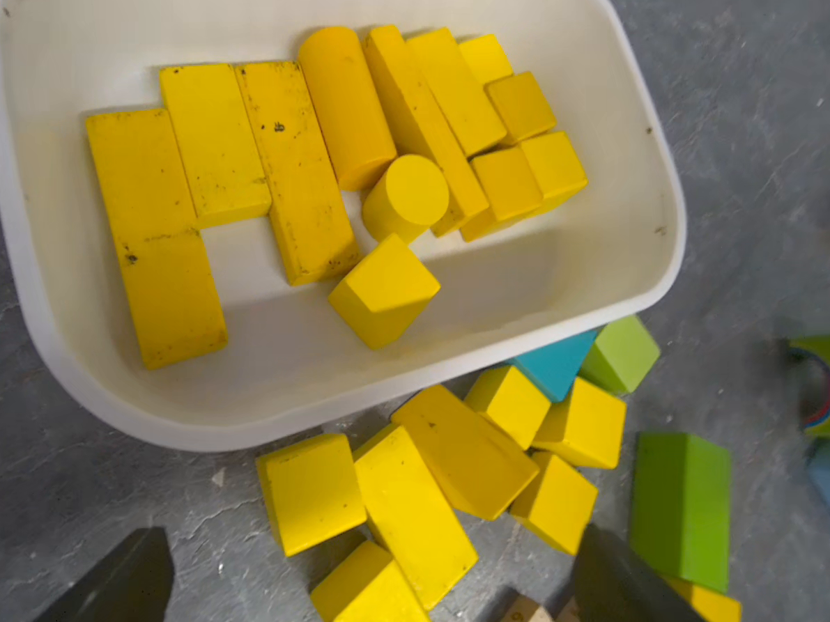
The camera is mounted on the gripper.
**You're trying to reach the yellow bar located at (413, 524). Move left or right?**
Confirmed: right.

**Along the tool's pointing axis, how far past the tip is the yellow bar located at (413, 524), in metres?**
Approximately 0.062 metres.

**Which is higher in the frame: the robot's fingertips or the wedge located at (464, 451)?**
The wedge located at (464, 451) is higher in the frame.

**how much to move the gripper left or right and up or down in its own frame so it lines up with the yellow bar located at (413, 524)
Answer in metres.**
You'd move 0.018 metres right and 0.069 metres down.

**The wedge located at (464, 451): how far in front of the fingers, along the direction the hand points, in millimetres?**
78 millimetres forward.

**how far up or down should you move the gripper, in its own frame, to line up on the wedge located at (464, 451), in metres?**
The gripper should go 0.049 metres down.

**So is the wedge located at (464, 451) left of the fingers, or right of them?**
right

